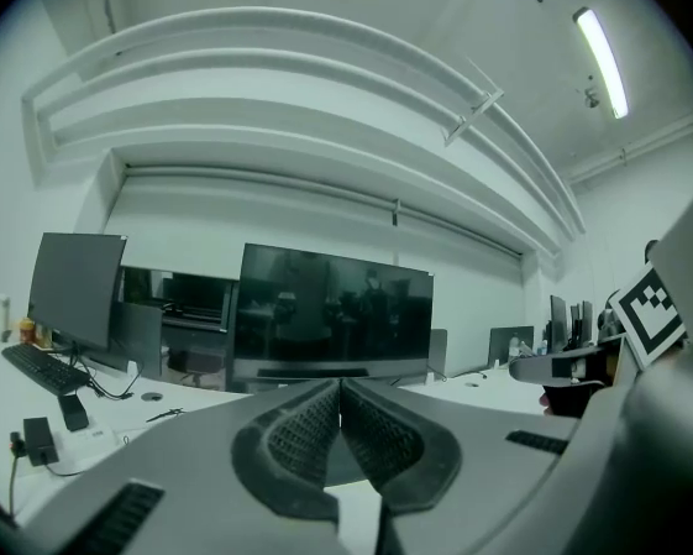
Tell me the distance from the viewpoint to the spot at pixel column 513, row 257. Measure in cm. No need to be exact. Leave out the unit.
177
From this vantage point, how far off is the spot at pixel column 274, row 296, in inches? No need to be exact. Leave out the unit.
19
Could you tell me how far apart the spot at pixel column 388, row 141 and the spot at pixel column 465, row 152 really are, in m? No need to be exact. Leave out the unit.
0.70
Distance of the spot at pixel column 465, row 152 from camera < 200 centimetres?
Yes
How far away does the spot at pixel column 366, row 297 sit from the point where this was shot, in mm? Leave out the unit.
558
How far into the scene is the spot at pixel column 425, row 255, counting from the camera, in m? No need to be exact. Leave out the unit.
1.26
